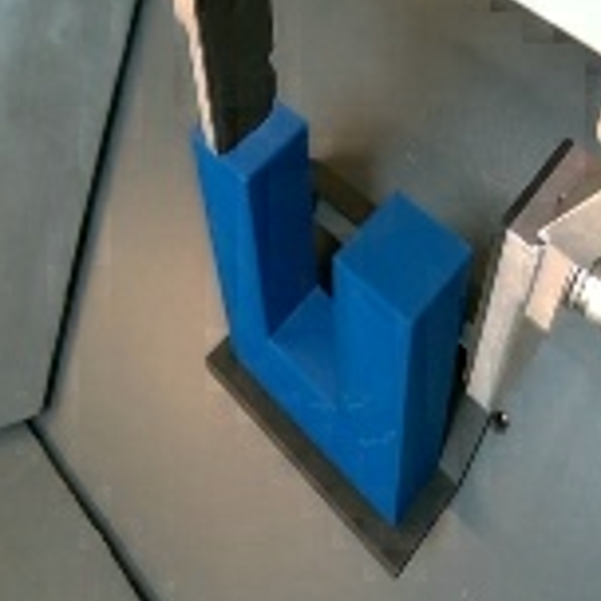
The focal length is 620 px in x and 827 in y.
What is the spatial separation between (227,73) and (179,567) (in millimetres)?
272

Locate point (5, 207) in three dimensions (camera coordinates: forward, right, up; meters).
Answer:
(0.395, -0.184, 0.043)

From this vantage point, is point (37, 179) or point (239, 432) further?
point (37, 179)

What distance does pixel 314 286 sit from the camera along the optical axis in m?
0.27

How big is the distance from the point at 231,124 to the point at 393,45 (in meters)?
0.14

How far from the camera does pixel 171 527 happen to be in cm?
37.0

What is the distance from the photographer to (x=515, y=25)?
246 mm

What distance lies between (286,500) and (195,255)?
0.12m

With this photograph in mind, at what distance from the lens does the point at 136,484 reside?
1.274 ft

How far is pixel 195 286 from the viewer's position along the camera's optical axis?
1.159 ft

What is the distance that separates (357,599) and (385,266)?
16.1 cm

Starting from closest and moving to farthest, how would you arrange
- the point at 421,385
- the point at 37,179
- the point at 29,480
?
1. the point at 421,385
2. the point at 37,179
3. the point at 29,480

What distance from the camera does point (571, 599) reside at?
0.23 metres

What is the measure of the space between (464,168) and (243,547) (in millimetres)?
192

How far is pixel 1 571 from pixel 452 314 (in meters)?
0.34

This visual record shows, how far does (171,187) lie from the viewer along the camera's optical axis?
14.27 inches

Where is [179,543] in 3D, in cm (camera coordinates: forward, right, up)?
(36.7, -7.2, -11.0)

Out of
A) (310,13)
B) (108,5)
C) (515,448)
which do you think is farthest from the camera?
(108,5)

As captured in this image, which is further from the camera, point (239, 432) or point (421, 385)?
point (239, 432)

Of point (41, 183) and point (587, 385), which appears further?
point (41, 183)

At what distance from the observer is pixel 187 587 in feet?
1.19

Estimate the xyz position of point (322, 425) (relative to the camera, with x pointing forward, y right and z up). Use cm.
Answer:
(25.3, 0.9, -3.9)

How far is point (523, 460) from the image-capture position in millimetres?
246
